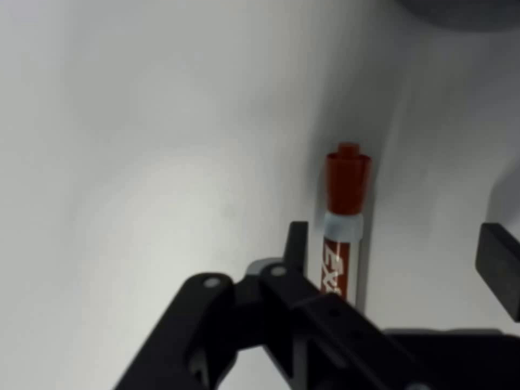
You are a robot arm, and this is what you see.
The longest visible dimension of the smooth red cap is 3.0 cm.
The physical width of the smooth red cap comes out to 1.8 cm.
